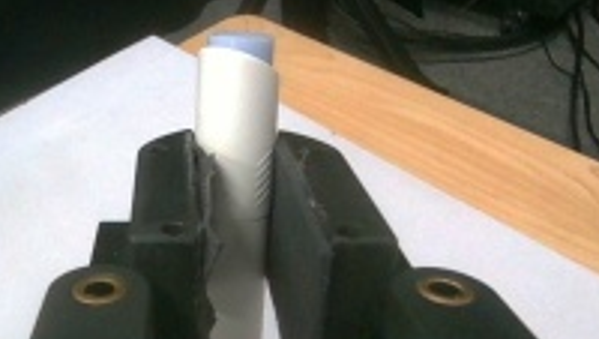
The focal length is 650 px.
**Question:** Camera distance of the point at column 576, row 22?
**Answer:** Approximately 5.4 ft.

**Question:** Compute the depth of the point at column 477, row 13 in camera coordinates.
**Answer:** I'd say 5.4 ft.

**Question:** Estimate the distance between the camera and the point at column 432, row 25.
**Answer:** About 5.4 ft.

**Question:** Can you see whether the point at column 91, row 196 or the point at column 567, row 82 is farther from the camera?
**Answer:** The point at column 567, row 82.

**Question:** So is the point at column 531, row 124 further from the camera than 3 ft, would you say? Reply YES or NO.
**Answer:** YES

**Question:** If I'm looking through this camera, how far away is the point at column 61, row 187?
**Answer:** That's 1.3 ft.

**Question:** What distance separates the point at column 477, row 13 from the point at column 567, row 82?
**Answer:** They're about 0.9 ft apart.

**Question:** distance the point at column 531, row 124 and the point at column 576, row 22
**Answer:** About 1.2 ft.

